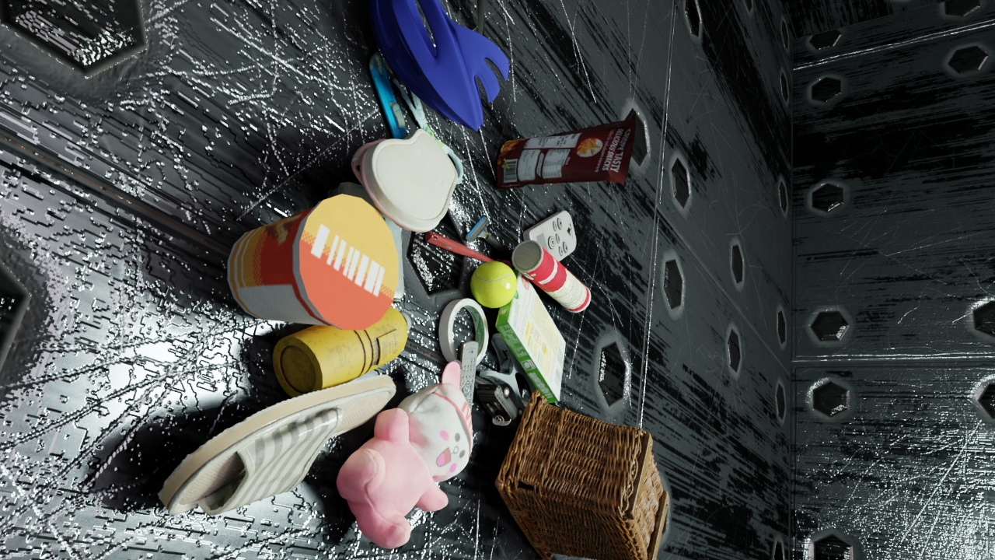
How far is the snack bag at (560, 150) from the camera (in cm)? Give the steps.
Edges: (499, 152), (633, 147)
Actual size across the line of sight: about 19.8 cm
Size in pixels = sqrt((633 - 499)^2 + (152 - 147)^2) = 134 px
Focal length: about 710 px
Depth = focal length * actual size / size in pixels = 710 * 19.8 / 134 = 104.9 cm
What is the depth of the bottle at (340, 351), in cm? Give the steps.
Edges: (273, 369), (408, 331)
Actual size across the line of sight: about 15.0 cm
Size in pixels = sqrt((408 - 273)^2 + (369 - 331)^2) = 140 px
Depth = focal length * actual size / size in pixels = 710 * 15.0 / 140 = 76.1 cm
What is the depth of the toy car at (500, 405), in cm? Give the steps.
Edges: (487, 383), (509, 425)
Actual size across the line of sight: about 6.7 cm
Size in pixels = sqrt((509 - 487)^2 + (425 - 383)^2) = 47 px
Depth = focal length * actual size / size in pixels = 710 * 6.7 / 47 = 101.2 cm
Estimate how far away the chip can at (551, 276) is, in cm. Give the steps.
Edges: (515, 247), (588, 305)
Actual size across the line of sight: about 14.7 cm
Size in pixels = sqrt((588 - 515)^2 + (305 - 247)^2) = 93 px
Depth = focal length * actual size / size in pixels = 710 * 14.7 / 93 = 112.2 cm
